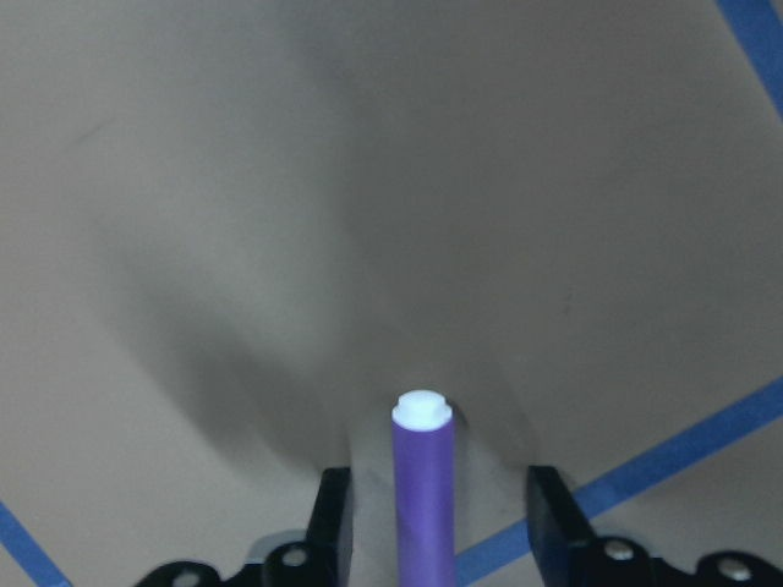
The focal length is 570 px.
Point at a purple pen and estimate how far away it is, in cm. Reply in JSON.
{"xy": [422, 424], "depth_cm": 14.1}
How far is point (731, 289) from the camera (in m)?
0.142
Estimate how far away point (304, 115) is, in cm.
14.0
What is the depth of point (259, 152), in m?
0.143
